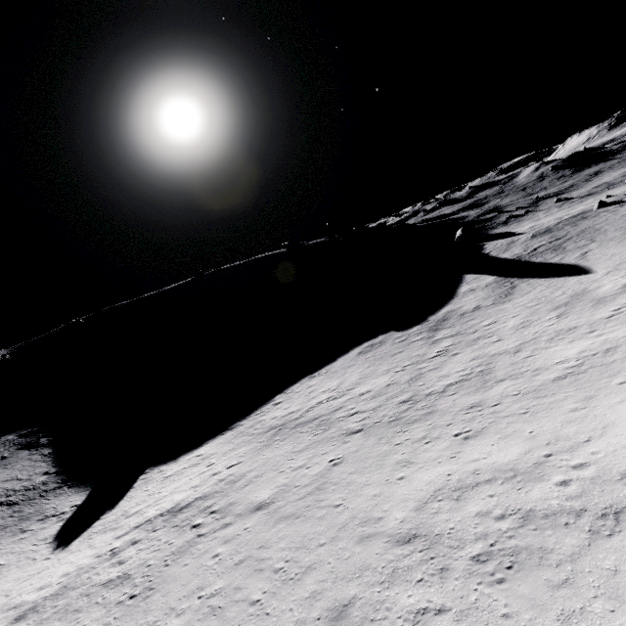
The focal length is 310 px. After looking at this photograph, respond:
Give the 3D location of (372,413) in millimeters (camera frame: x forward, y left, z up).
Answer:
(20391, -3855, -6531)

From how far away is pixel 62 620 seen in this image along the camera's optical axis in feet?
45.2

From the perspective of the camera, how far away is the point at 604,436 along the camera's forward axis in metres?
10.8

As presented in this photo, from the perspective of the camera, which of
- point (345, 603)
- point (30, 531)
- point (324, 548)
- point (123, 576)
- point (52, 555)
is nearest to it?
point (345, 603)

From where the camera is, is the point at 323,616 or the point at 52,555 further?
the point at 52,555

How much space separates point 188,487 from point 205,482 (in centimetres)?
177

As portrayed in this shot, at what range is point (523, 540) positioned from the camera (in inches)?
339

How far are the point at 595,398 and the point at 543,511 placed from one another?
666 centimetres

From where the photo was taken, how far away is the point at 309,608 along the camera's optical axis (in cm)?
933

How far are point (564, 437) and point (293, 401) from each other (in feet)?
72.5

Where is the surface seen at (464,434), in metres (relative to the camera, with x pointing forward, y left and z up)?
(14.28, -6.90, -5.56)

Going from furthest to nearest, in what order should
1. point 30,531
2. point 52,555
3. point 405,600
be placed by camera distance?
point 30,531 → point 52,555 → point 405,600

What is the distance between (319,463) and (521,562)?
1057cm

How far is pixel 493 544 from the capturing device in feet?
29.1

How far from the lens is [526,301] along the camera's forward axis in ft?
96.7

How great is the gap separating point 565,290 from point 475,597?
28695 mm

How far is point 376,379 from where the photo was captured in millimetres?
26234

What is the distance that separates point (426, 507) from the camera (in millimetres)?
11156

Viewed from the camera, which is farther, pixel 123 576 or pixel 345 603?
pixel 123 576

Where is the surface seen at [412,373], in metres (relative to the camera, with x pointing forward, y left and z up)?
(24.23, -7.69, -4.66)

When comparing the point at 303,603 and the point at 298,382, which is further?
the point at 298,382

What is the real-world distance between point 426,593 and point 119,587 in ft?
46.6

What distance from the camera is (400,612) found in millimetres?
8172
